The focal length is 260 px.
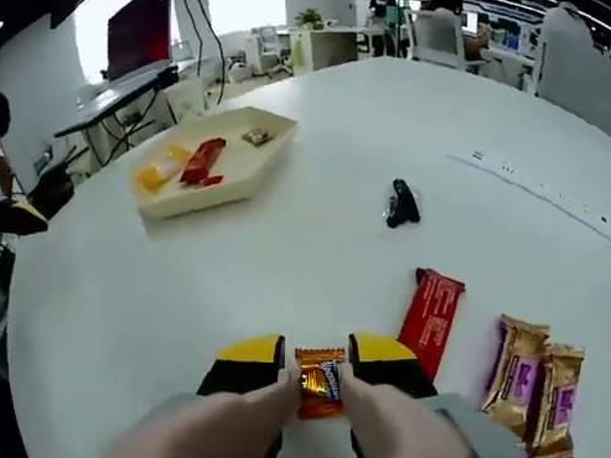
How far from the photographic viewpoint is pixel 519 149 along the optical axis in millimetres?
265

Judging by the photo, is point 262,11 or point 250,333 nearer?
point 250,333

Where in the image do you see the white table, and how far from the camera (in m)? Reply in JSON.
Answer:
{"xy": [289, 254], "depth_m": 0.192}

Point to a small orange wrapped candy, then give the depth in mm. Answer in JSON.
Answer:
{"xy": [320, 385], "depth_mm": 105}

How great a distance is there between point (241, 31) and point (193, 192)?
16.913ft

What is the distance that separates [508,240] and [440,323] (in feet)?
0.365

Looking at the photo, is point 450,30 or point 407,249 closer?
point 407,249

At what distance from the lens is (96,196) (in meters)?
0.302

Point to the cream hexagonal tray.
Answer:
[242, 172]

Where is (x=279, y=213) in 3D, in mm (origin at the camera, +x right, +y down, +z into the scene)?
(-22, -13, 225)

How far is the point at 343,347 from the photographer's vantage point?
138mm

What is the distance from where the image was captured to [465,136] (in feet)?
0.963

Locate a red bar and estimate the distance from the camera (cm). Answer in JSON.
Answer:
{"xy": [431, 307], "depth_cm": 13.4}

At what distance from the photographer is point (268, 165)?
24.0cm

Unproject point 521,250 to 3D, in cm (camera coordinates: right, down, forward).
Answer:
(17.5, 2.1, 16.0)

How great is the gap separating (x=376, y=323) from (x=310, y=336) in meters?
0.040

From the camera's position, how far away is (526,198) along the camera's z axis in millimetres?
198

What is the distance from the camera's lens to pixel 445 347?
0.413 ft

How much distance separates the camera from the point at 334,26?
10.941ft

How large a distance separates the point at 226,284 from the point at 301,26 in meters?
4.180
